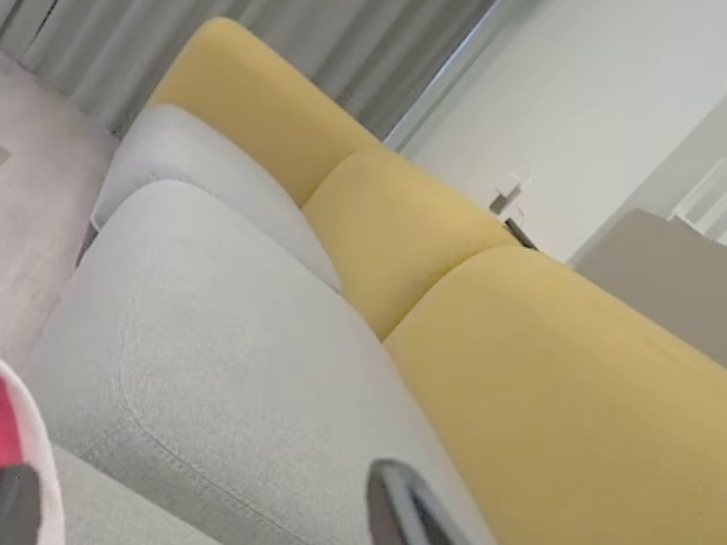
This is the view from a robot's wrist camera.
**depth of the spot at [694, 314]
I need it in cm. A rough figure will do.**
163

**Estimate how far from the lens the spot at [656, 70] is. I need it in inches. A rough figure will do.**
91

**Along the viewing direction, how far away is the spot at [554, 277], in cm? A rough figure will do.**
153

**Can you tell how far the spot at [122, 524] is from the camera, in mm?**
375

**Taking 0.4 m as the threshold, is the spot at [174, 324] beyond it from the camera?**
Yes.

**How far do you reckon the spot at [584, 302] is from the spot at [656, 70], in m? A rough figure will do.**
1.13

